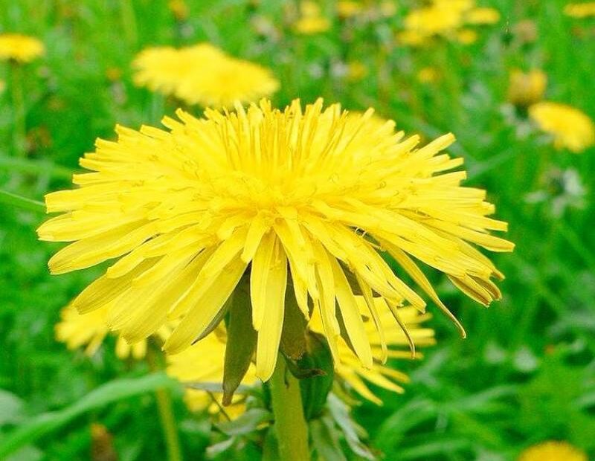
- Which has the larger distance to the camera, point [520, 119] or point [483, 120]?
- point [483, 120]
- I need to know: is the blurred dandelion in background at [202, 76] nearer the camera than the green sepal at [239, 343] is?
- nope
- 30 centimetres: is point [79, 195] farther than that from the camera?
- nope
